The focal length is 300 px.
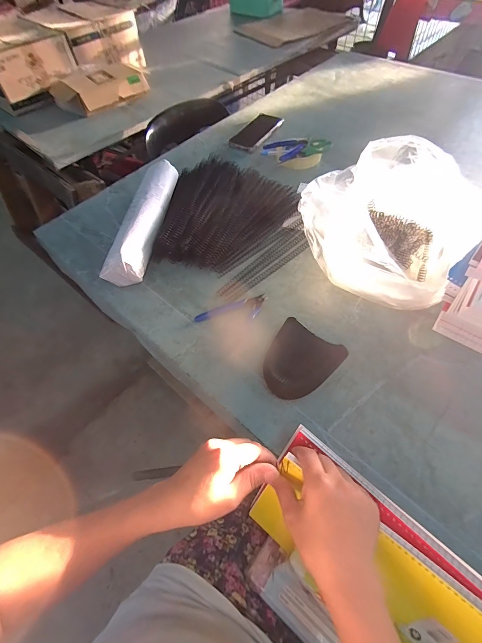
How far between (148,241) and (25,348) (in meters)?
1.433

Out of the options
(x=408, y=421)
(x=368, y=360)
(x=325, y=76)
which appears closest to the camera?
(x=408, y=421)

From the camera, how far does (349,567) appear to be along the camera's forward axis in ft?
0.808

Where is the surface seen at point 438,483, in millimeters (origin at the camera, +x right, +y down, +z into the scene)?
(230, 189, 354)

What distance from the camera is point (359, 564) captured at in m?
0.247

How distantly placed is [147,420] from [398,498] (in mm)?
1213

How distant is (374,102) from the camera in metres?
0.908

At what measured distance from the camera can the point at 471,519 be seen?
33.4cm

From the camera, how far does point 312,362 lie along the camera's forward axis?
1.386ft

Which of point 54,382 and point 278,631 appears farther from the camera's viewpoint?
point 54,382

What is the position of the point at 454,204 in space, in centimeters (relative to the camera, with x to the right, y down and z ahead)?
(38.9, -21.2, 55.2)

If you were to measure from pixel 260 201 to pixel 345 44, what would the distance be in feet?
7.460

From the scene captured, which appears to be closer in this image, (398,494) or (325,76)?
(398,494)

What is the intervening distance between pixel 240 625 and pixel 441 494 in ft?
0.954

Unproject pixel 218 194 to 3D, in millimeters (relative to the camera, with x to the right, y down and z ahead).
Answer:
(-46, -260, 620)

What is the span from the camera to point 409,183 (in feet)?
1.930

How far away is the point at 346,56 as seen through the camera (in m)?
1.172

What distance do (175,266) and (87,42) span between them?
5.273 ft

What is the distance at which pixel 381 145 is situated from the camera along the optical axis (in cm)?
55.8

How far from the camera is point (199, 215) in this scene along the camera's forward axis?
0.585m

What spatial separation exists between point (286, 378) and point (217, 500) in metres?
0.184

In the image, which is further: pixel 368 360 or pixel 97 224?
pixel 97 224

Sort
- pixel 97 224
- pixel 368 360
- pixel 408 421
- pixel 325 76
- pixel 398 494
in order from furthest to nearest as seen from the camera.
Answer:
pixel 325 76, pixel 97 224, pixel 368 360, pixel 408 421, pixel 398 494
